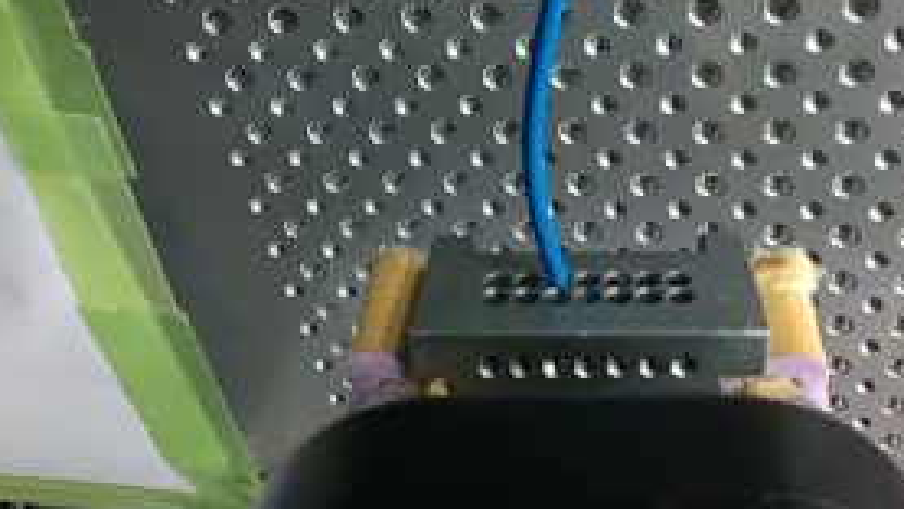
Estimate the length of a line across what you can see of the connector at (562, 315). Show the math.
Real span ≈ 4.1 cm
Opposite edges: (408, 317), (761, 313)
Apparent span = sqrt((761 - 408)^2 + (317 - 313)^2) = 353 px
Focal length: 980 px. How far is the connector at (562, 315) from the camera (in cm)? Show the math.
Depth = focal length * real span / apparent span = 980 * 4.1 / 353 = 11.4 cm
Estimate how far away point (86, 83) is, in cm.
30.6
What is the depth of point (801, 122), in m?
0.28
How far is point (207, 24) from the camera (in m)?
0.29
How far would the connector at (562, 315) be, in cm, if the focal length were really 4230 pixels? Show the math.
Depth = focal length * real span / apparent span = 4230 * 4.1 / 353 = 49.1 cm
